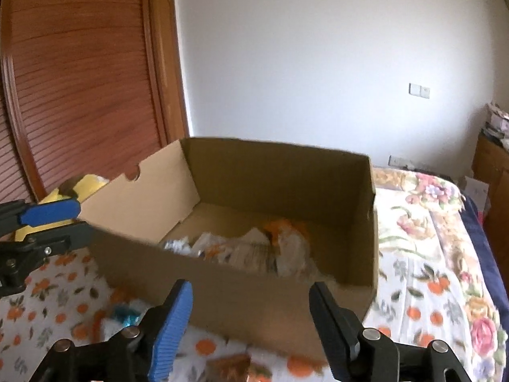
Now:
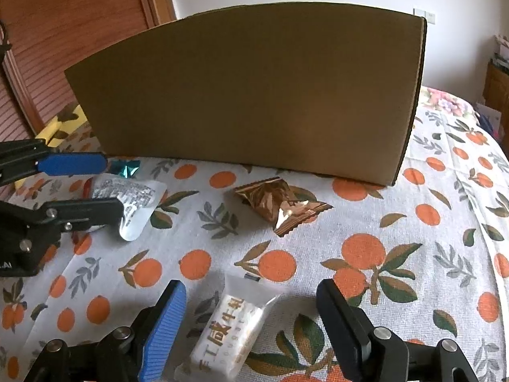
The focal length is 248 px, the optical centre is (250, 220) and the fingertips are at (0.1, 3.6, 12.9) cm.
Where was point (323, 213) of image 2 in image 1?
out of view
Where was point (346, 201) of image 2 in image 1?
[294, 378]
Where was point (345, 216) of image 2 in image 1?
out of view
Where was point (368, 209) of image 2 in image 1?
out of view
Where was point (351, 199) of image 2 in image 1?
[298, 375]
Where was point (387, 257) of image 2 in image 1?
out of view
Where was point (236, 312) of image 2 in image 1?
out of view
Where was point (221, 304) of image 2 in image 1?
out of view
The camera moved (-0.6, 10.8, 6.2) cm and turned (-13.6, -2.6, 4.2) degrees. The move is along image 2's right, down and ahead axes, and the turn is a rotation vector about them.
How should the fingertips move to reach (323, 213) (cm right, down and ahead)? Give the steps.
Same point in image 1: out of view, so can't triangulate
Depth ≈ 15.6 cm
Right of the camera = (x - centre x) * depth / focal length = (323 - 250) * 15.6 / 248 = 4.6 cm
Down from the camera = (y - centre y) * depth / focal length = (213 - 220) * 15.6 / 248 = -0.4 cm
From the fingertips = (right, down, depth) - fingertips = (4.6, -0.4, 15.6) - (0.1, 3.6, 12.9) = (4.5, -4.0, 2.7) cm
Between the fingers? no
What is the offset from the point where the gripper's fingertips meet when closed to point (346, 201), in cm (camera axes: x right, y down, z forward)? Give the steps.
Same point in image 1: (294, 378)
Lens distortion: too large to triangulate
Depth ≈ 16.0 cm
Right of the camera ≈ 6.6 cm
Down from the camera ≈ -1.3 cm
From the fingertips = (right, down, depth) - fingertips = (6.6, -1.3, 16.0) - (0.1, 3.6, 12.9) = (6.5, -4.9, 3.1) cm
Between the fingers? no
